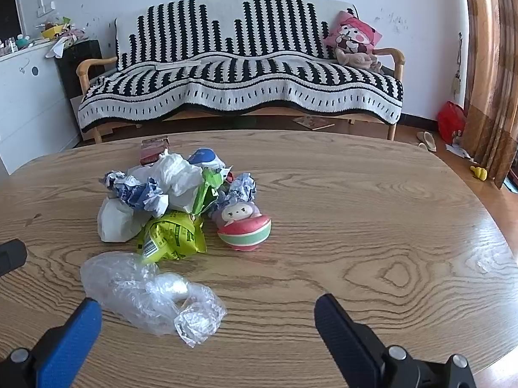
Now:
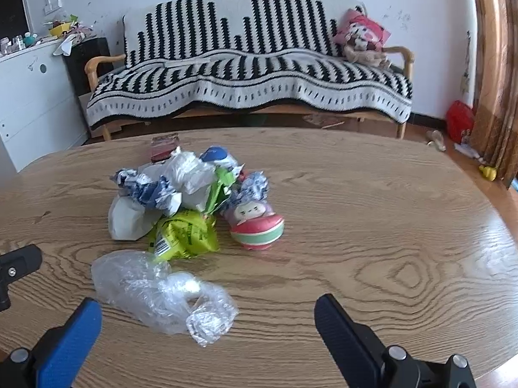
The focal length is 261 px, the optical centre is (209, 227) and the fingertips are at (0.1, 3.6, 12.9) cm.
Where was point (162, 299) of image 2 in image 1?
[150, 300]
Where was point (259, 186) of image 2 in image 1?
[247, 188]
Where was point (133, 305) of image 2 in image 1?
[122, 307]
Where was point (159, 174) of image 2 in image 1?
[147, 176]
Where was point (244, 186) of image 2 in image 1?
[232, 187]
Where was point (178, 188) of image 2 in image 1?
[165, 190]
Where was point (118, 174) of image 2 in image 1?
[107, 176]
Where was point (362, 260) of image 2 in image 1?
[351, 260]
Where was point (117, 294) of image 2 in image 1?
[106, 296]
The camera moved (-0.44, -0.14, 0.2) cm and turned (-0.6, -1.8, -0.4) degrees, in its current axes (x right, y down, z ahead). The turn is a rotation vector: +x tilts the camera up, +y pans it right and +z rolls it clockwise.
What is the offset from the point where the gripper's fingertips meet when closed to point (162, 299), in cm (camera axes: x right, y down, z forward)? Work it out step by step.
Same point in image 1: (150, 300)
Lens distortion: small
Without the rotation = (150, 300) rotated by (0.6, 1.8, 0.4) degrees = (158, 296)
Parallax in x = 158 - 162 = -4 px, too small to triangulate
Depth ≈ 22.9 cm
Right of the camera ≈ -4.2 cm
Down from the camera ≈ 6.6 cm
Offset = (right, down, depth) - fingertips = (-4.2, 6.6, 22.9) - (0.1, 3.6, 12.9) = (-4.3, 3.0, 10.0) cm
If I closed now, would that point be between the fingertips? no
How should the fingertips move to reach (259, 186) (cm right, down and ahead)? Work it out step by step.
Same point in image 1: (247, 188)
Lens distortion: small
Without the rotation = (247, 188) rotated by (0.6, 1.8, 0.4) degrees = (256, 185)
Parallax in x = 256 - 259 = -3 px, too small to triangulate
Depth ≈ 34.3 cm
Right of the camera ≈ 6.8 cm
Down from the camera ≈ -5.5 cm
Offset = (right, down, depth) - fingertips = (6.8, -5.5, 34.3) - (0.1, 3.6, 12.9) = (6.7, -9.1, 21.4) cm
If I closed now, would that point be between the fingertips? no
